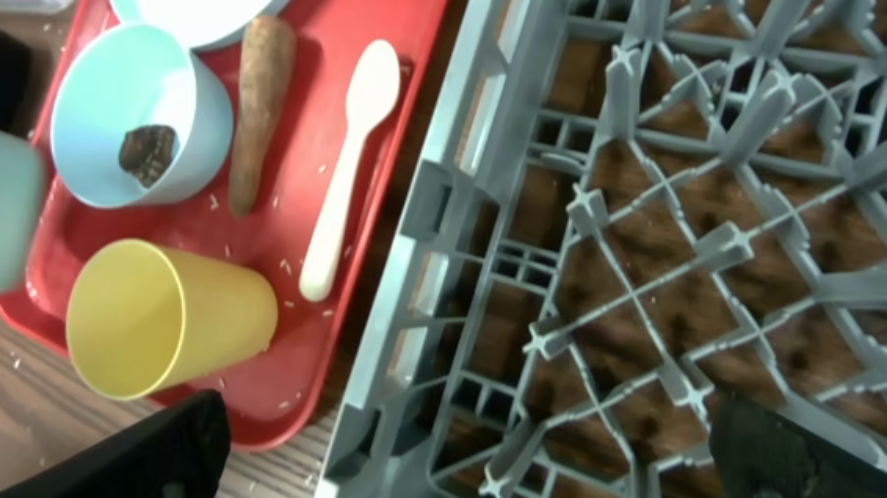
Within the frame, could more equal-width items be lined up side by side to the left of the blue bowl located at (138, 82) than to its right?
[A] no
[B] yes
A

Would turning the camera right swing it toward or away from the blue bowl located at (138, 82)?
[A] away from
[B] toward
A

